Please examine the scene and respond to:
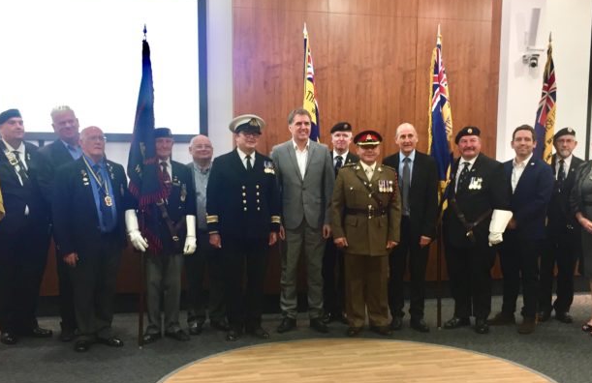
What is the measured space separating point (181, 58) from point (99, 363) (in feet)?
10.3

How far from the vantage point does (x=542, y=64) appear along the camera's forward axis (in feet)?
20.7

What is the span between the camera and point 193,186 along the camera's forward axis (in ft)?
13.8

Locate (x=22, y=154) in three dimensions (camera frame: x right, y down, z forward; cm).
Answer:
(-211, -29, 421)

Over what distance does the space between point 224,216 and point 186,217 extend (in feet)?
0.96

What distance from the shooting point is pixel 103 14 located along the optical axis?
211 inches

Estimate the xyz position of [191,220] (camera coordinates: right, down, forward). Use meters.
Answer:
(-0.79, 0.22, 4.12)

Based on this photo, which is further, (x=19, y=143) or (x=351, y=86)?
(x=351, y=86)

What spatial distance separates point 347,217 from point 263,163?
77 centimetres

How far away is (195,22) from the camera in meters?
5.53

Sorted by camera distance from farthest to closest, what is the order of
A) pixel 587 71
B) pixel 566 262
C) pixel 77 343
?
pixel 587 71, pixel 566 262, pixel 77 343

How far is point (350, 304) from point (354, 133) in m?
2.17

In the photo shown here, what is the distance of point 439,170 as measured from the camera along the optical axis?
476 cm

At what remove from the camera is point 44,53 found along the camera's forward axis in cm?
530

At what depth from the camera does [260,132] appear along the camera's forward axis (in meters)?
4.15

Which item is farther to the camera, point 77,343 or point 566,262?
point 566,262

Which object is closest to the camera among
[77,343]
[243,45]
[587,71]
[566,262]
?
[77,343]

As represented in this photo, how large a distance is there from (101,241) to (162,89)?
7.13ft

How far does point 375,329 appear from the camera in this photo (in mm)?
4359

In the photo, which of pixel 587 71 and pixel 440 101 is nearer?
pixel 440 101

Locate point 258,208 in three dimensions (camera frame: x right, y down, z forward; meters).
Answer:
(-0.28, 0.13, 4.10)

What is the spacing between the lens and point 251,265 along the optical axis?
13.8ft

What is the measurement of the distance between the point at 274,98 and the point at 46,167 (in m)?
2.42
